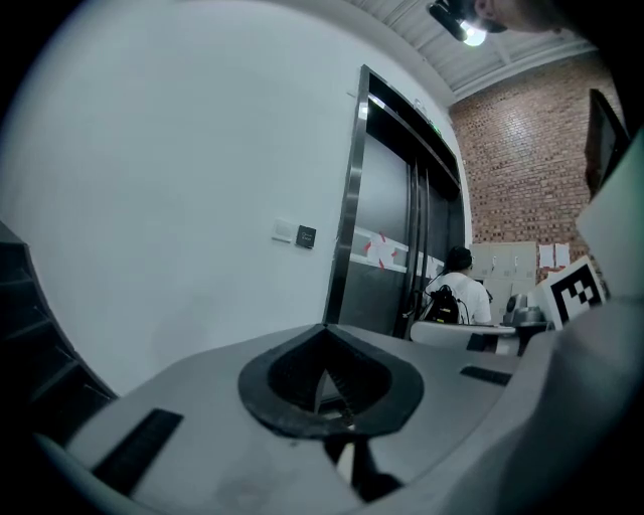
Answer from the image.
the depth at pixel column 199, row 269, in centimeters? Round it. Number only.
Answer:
47
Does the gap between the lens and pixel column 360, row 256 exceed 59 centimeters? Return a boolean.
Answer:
true
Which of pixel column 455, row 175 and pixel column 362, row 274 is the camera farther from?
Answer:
pixel column 455, row 175
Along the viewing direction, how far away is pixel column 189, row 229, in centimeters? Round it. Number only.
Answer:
45
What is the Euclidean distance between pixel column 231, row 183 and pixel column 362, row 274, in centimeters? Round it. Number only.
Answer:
96
